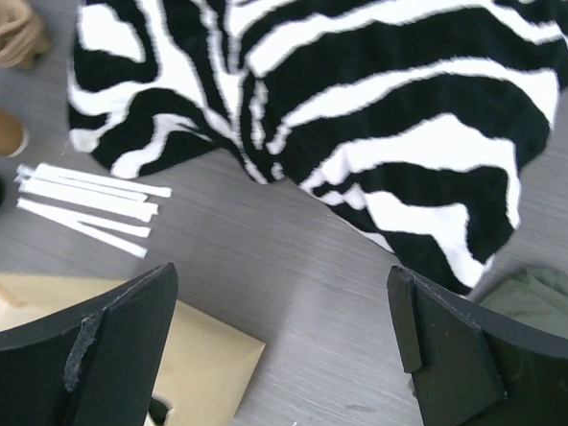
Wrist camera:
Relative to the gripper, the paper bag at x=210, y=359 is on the left.
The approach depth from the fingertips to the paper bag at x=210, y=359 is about 5 cm.
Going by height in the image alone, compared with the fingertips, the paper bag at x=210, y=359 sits lower.
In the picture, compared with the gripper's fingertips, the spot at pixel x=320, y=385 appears lower.
